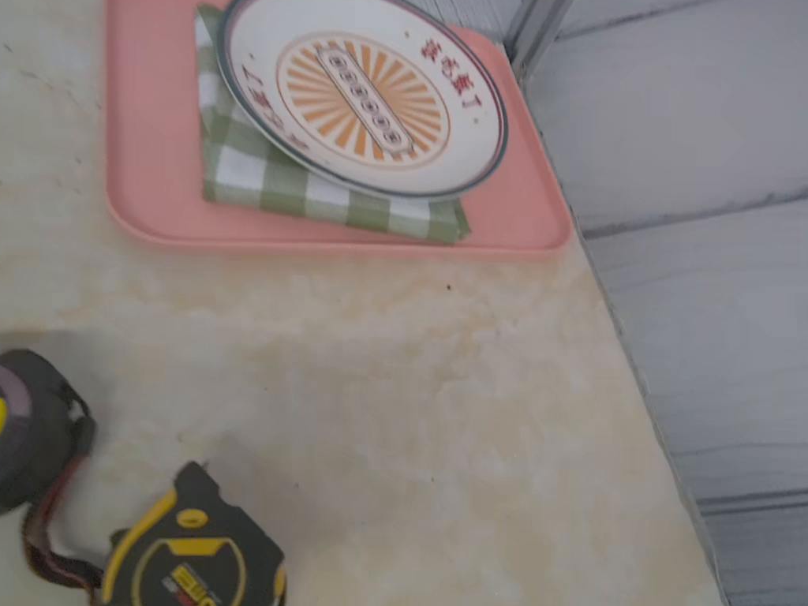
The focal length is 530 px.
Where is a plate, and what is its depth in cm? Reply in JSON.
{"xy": [361, 87], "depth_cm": 36.2}
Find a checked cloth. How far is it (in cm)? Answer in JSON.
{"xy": [316, 199], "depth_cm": 30.5}
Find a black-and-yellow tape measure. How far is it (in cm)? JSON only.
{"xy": [192, 597], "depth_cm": 19.2}
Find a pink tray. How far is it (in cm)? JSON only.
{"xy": [153, 110], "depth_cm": 32.3}
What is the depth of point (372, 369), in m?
0.298
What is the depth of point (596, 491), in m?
0.315
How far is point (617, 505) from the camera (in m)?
0.315
